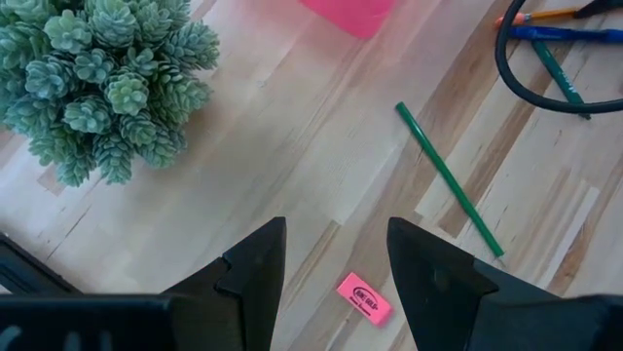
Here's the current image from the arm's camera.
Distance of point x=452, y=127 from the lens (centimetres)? Approx. 29.1 centimetres.
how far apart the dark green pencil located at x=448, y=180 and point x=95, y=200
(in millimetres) Approx. 314 millimetres.
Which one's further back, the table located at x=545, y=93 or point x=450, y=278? The table located at x=545, y=93.
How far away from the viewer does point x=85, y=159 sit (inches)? Approx. 7.6 inches.
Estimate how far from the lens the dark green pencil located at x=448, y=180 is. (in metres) Approx. 0.282 metres.
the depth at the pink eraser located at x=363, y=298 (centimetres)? Approx. 26.6 centimetres.
